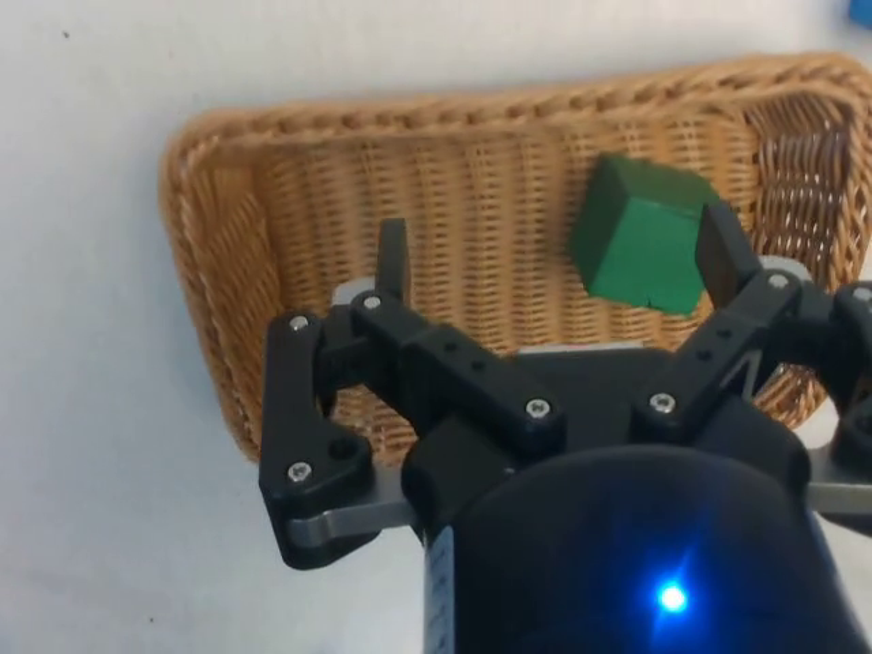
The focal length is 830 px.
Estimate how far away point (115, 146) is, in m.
0.381
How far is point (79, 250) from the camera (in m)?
0.412
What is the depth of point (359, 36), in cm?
35.9
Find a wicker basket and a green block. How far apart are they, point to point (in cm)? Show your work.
Wicker basket: pixel (409, 112), depth ≈ 31.9 cm
Green block: pixel (636, 255), depth ≈ 35.2 cm
Gap across the image ≈ 10.8 cm
Depth gap = 35.2 − 31.9 = 3.3 cm
Distance = √(gap across the image² + depth gap²) = √(10.8² + 3.3²) = 11.3 cm
